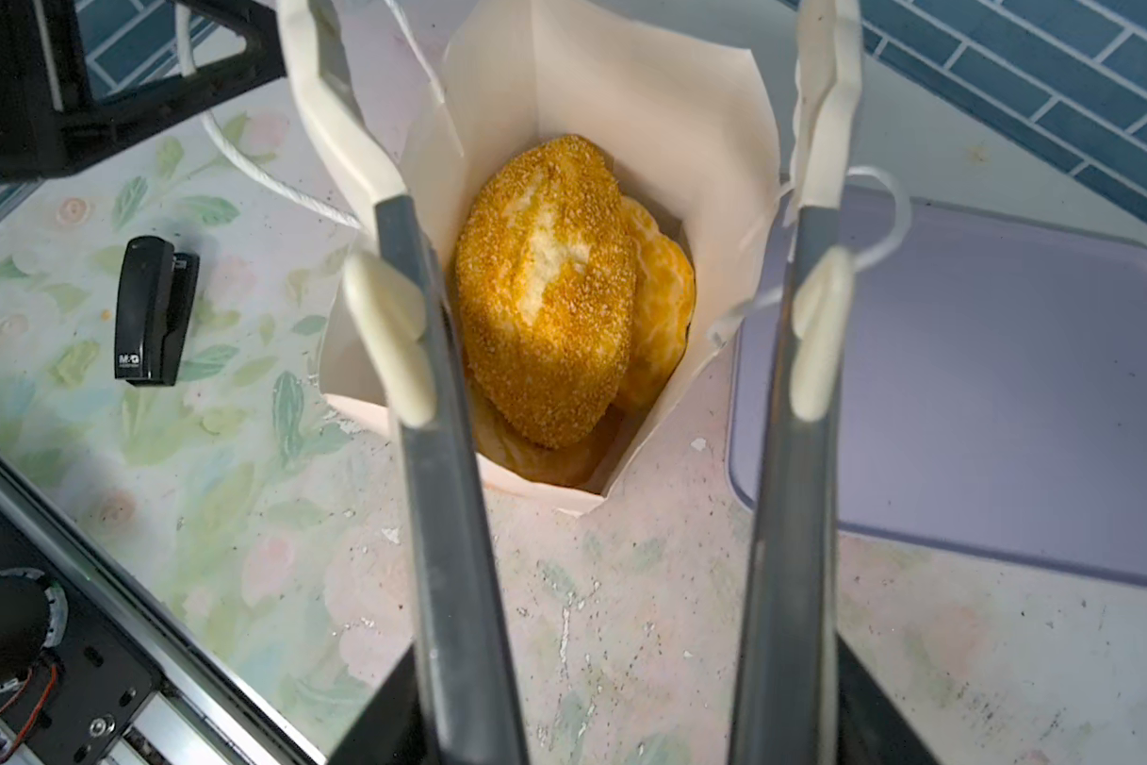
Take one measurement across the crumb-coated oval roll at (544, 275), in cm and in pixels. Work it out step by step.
Real span ≈ 14.8 cm
Edge pixels: (526, 151), (570, 443)
Span in the image = √((570 − 526)² + (443 − 151)²) = 295 px
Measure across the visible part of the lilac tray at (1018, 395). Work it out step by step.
Real span ≈ 28.0 cm
Edge pixels: (1014, 561), (1073, 232)
Span in the image = √((1073 − 1014)² + (561 − 232)²) = 334 px
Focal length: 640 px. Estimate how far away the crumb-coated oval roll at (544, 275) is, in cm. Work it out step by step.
Depth = focal length × real span ÷ span in the image = 640 × 14.8 ÷ 295 = 32.1 cm
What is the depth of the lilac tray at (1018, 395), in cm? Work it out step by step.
Depth = focal length × real span ÷ span in the image = 640 × 28.0 ÷ 334 = 53.7 cm
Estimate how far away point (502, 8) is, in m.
0.29
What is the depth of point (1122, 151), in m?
0.57
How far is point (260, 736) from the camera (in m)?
0.42
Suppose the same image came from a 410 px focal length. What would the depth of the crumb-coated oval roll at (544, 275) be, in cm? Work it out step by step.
Depth = focal length × real span ÷ span in the image = 410 × 14.8 ÷ 295 = 20.6 cm
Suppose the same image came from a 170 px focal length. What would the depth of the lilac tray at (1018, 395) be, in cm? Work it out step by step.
Depth = focal length × real span ÷ span in the image = 170 × 28.0 ÷ 334 = 14.3 cm
